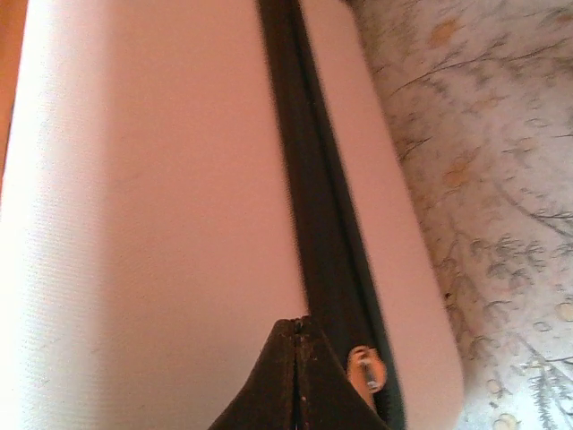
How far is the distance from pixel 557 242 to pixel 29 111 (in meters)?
0.239

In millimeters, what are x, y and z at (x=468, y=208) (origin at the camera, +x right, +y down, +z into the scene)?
(110, -6, 210)

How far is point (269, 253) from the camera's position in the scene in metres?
0.152

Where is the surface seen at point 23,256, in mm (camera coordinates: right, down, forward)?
(-83, 12, 108)

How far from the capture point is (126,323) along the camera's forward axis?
4.46 inches

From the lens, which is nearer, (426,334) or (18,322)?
(18,322)

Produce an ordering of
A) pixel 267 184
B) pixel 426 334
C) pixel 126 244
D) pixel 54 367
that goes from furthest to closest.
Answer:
pixel 426 334
pixel 267 184
pixel 126 244
pixel 54 367

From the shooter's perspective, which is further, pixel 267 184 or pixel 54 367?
pixel 267 184

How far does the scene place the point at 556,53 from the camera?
0.186 meters

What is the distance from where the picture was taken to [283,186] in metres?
0.171

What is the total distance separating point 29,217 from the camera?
0.112 meters

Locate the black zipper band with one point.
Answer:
(309, 179)

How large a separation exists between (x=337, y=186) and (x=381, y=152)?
73mm

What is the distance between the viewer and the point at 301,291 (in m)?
0.152

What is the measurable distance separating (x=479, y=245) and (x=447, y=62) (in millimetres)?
127

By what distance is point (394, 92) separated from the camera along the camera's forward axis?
0.268 m

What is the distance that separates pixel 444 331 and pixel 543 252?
0.066 m

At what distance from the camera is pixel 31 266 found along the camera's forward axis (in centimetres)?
10.7
